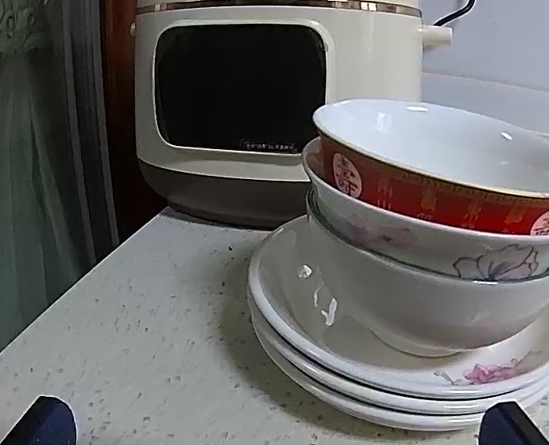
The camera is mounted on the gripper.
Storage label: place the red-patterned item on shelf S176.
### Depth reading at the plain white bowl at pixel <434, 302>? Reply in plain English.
The camera is 15 cm from the plain white bowl at pixel <434, 302>.

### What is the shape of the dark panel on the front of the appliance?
The panel is roughly rectangular with rounded corners.

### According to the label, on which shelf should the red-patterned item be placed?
Shelf S176

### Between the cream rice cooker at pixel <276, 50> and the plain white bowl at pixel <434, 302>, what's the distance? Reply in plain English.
About 19 cm, straight-line.

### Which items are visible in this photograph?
A stack of bowls and plates and a cream appliance with a dark front panel are visible on a speckled countertop.

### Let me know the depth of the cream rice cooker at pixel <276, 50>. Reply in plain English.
Depth: 27 cm.

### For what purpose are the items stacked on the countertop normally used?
Serving and eating food

